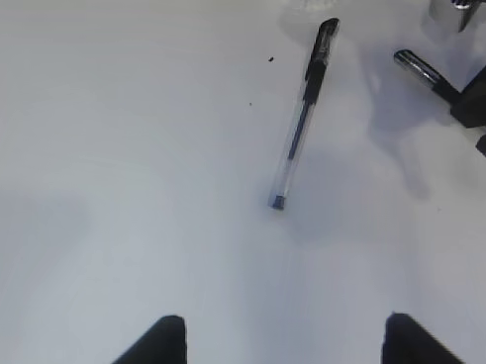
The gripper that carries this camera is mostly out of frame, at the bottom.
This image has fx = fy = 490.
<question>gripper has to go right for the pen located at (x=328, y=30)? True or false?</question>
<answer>True</answer>
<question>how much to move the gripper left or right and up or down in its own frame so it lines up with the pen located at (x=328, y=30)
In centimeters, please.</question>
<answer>Right 3.4 cm and up 7.5 cm</answer>
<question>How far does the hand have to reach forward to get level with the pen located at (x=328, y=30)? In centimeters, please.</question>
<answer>Approx. 28.8 cm</answer>
